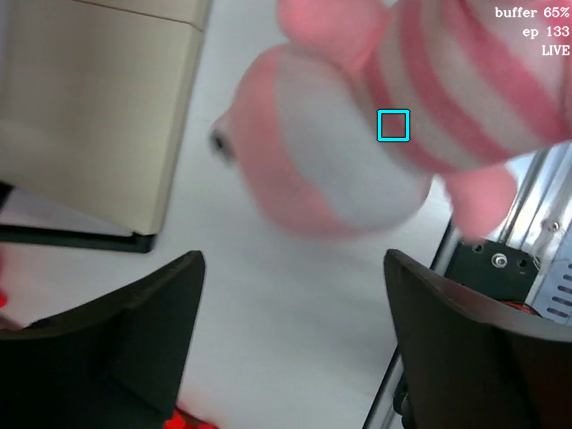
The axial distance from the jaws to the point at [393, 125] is 26 millimeters.
